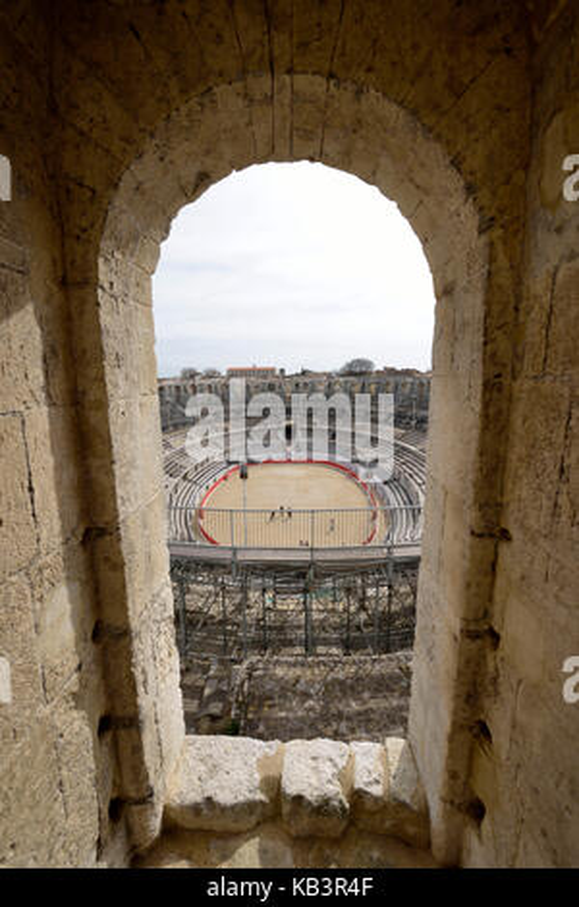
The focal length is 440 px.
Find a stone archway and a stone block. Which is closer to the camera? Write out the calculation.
Stone archway: at (454, 388), depth ~ 156.2 cm
Stone block: at (224, 784), depth ~ 186.4 cm
Comparison: 156.2 < 186.4
Closer to the camera: stone archway
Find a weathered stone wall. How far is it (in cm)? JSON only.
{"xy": [292, 807], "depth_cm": 178.6}
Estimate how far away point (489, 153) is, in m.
1.29
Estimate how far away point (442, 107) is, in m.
1.28
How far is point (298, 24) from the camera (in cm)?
124.5
